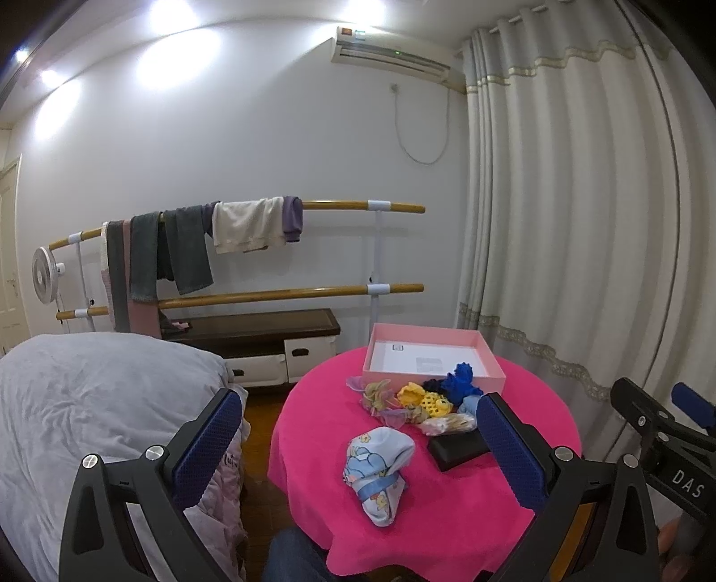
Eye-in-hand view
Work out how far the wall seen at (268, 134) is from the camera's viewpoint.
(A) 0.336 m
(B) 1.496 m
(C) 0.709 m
(B)
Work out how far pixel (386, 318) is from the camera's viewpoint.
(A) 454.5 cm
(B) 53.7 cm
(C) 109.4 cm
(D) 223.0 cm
(D)
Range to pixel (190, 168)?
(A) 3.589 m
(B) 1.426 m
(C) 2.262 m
(B)
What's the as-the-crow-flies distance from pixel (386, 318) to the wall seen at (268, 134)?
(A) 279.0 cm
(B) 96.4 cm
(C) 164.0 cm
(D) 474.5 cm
(C)
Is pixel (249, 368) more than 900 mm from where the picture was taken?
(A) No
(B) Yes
(B)
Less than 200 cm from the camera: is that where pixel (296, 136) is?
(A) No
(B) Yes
(B)
